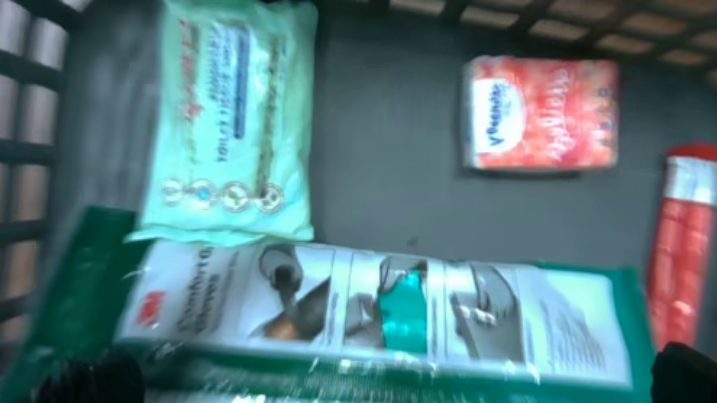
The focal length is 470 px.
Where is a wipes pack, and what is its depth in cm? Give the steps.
Pixel: (228, 196)
Opposite edges: (160, 111), (311, 126)
Size in the image = √((311 - 160)² + (126 - 111)²) = 152 px
Actual size ≈ 7.1 cm
Distance from the camera = focal length × actual size / size in the image = 470 × 7.1 / 152 = 22.0 cm
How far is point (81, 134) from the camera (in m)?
0.228
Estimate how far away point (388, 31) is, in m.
0.245
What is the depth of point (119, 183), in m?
0.235
